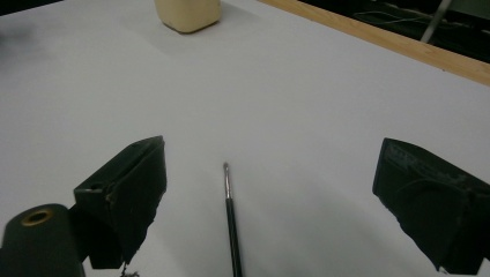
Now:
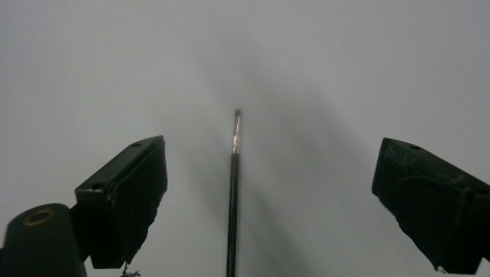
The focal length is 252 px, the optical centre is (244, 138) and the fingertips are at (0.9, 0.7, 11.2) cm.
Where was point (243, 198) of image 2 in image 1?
[241, 232]
